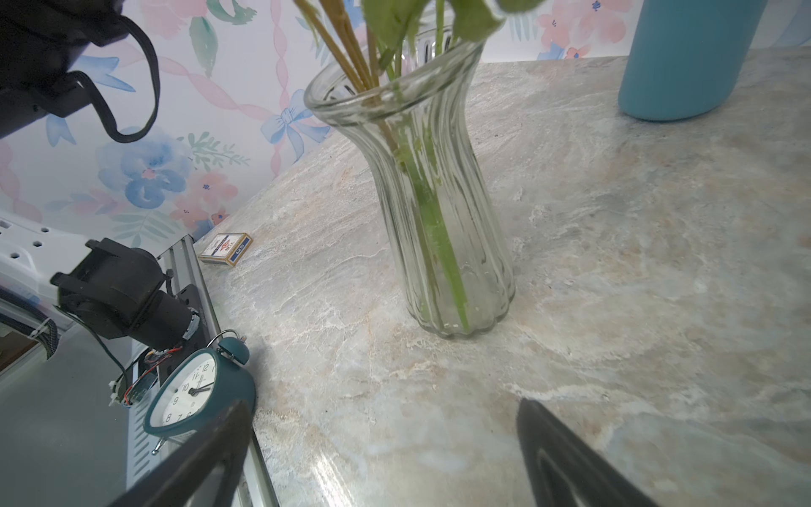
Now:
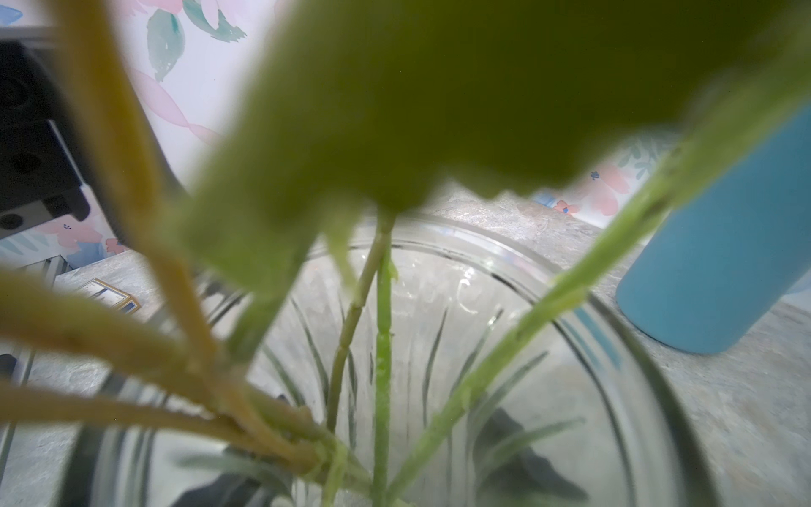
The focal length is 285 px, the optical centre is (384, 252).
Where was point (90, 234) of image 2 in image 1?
[201, 214]
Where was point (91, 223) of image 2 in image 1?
[199, 205]
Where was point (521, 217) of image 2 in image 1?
[531, 77]
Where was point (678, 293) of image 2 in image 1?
[661, 67]
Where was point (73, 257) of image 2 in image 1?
[195, 234]
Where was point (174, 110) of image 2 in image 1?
[225, 97]
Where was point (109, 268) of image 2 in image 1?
[222, 228]
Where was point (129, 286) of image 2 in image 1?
[241, 232]
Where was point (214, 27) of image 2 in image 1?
[232, 15]
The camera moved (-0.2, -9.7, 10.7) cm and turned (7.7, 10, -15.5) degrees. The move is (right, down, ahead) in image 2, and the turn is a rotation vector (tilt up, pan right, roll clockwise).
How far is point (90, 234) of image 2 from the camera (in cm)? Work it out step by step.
Same point in image 1: (201, 214)
Lens distortion: small
With the camera's turn undone = (201, 214) rotated by (-7.7, -10, 15.5) degrees = (142, 190)
Parallax in x = 142 - 90 = 52 px
Pixels from centre = 142 - 384 = -242 px
Depth = (focal length * move right - pixels from centre * move ahead) / parallax = (285 * (-0.2) - (-242) * 10.7) / 52 = (-57 - (-2589.4)) / 52 = 2532.4 / 52 = 48.7 cm
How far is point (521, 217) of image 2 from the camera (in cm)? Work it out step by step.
Same point in image 1: (531, 77)
Lens distortion: small, but non-square pixels can throw off triangulation
Estimated depth: about 48.1 cm
